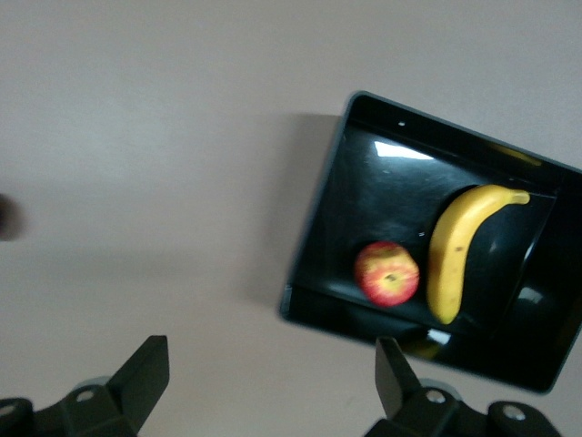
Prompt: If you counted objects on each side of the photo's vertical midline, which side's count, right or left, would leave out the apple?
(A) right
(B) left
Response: B

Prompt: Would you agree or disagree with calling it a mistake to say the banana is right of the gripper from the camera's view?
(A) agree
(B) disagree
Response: B

